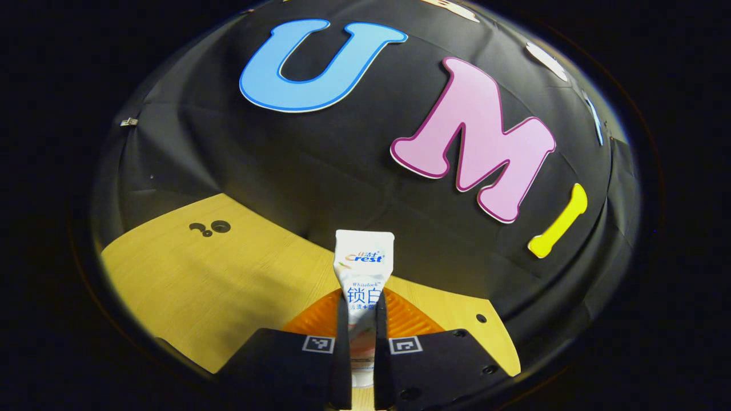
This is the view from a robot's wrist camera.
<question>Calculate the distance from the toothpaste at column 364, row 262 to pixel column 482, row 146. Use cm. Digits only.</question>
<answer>31.9</answer>
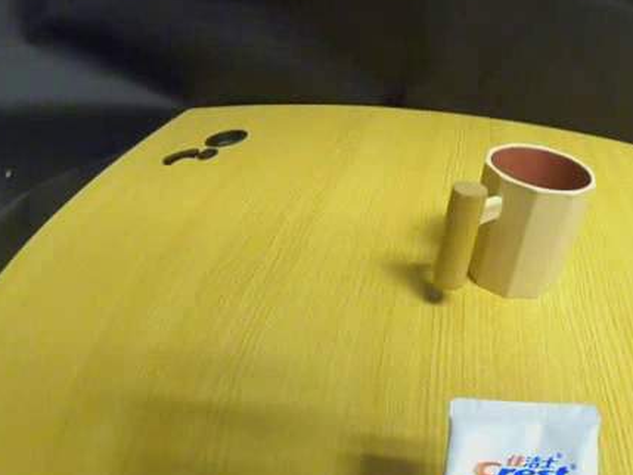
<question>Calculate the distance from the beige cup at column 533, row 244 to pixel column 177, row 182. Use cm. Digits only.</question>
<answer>38.6</answer>
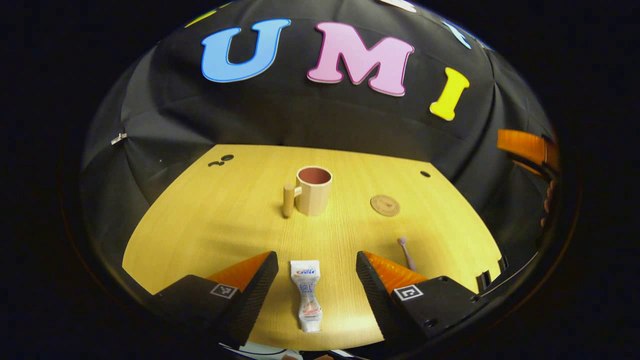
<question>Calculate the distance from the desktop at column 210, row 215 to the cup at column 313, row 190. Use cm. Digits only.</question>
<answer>26.1</answer>
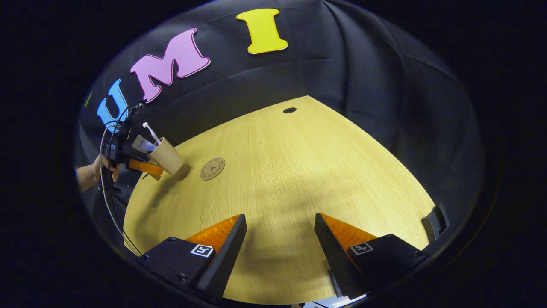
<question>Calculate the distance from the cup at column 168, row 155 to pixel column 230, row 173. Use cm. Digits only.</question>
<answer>18.9</answer>
